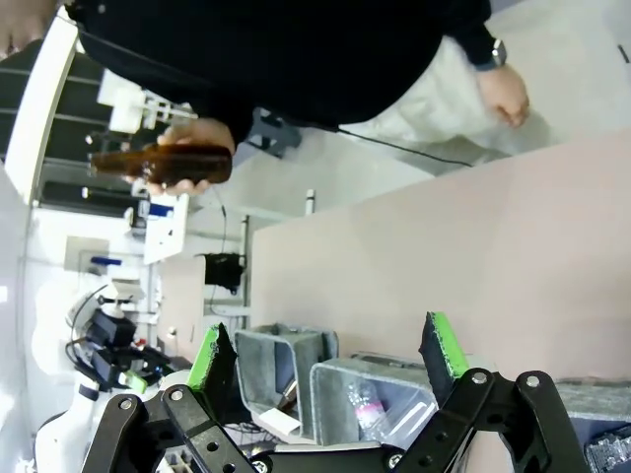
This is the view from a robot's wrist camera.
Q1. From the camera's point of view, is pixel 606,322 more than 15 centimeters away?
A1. yes

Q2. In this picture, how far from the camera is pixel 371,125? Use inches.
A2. approx. 25.4 inches

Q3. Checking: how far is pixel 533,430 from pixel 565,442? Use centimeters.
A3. approx. 1.2 centimeters

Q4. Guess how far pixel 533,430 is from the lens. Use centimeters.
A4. approx. 7.5 centimeters

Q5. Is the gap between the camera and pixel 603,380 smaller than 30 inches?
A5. yes

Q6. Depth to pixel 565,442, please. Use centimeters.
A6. approx. 6.4 centimeters

